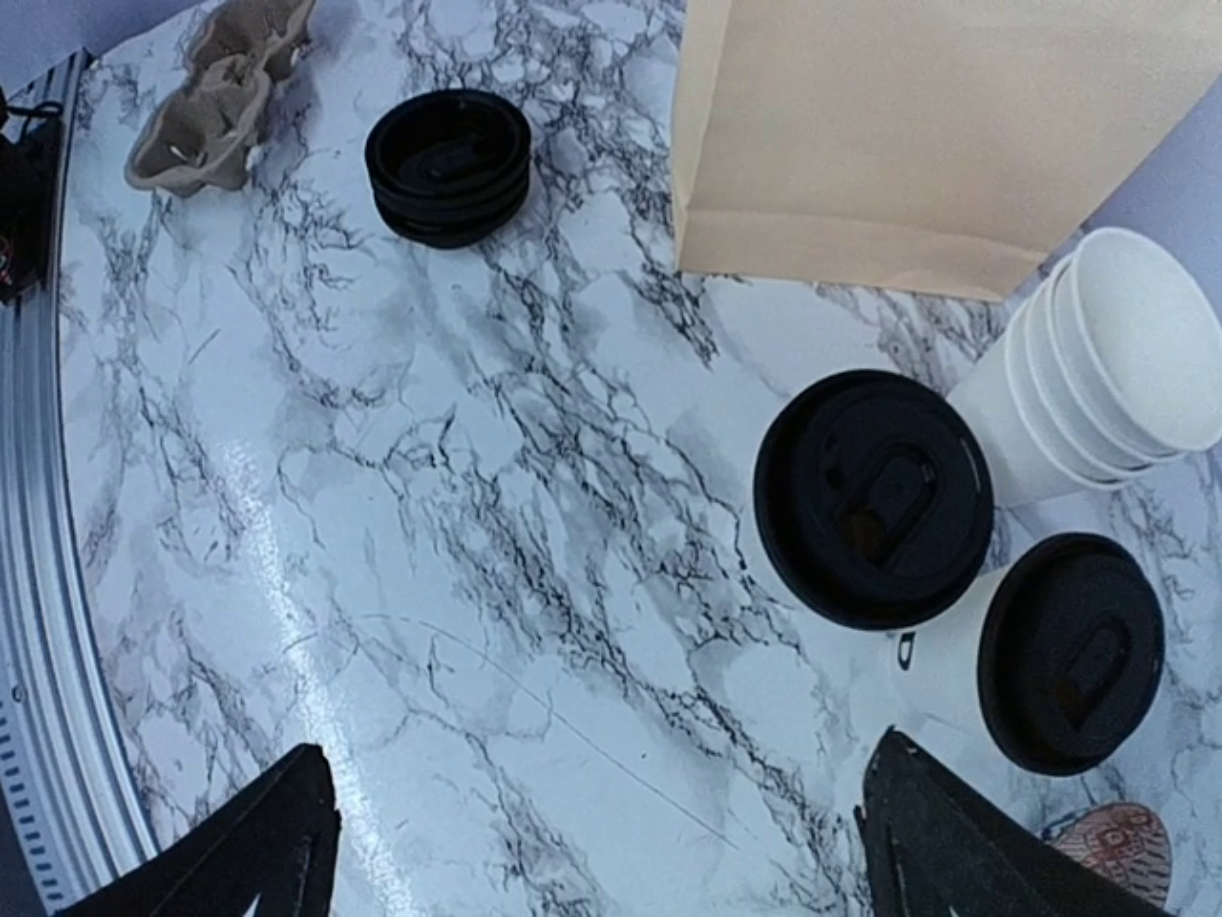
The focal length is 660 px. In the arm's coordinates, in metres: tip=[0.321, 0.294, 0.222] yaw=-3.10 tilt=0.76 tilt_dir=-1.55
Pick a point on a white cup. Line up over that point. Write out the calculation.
White cup: at (1138, 333)
Going straight down, the gripper lands at: (592, 703)
Offset right in the picture ≈ 0.213 m
Offset up in the picture ≈ 0.122 m
Picture right, in the arm's axes = (cos(yaw), sin(yaw)) = (cos(-3.10), sin(-3.10)) = (-0.999, -0.042)
Picture up, in the arm's axes = (-sin(yaw), cos(yaw)) = (0.042, -0.999)
Move = offset right · picture right + offset up · picture up = 0.213 · (-0.999, -0.042) + 0.122 · (0.042, -0.999) = (-0.208, -0.131) m
New position = tip + move = (0.321, 0.294) + (-0.208, -0.131) = (0.113, 0.163) m
Distance to move = √((-0.208)² + (-0.131)²) = 0.246 m
Lined up before moving (within 0.02 m)? 0.246 ≥ 0.02, so no
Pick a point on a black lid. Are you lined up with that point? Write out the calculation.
Black lid: at (871, 472)
Going straight down, the gripper lands at: (592, 703)
Offset right in the picture ≈ 0.088 m
Offset up in the picture ≈ 0.074 m
Picture right, in the arm's axes = (cos(yaw), sin(yaw)) = (cos(-3.10), sin(-3.10)) = (-0.999, -0.042)
Picture up, in the arm's axes = (-sin(yaw), cos(yaw)) = (0.042, -0.999)
Move = offset right · picture right + offset up · picture up = 0.088 · (-0.999, -0.042) + 0.074 · (0.042, -0.999) = (-0.085, -0.078) m
New position = tip + move = (0.321, 0.294) + (-0.085, -0.078) = (0.236, 0.216) m
Distance to move = √((-0.085)² + (-0.078)²) = 0.115 m
Lined up (within 0.02 m)? 0.115 ≥ 0.02, so no
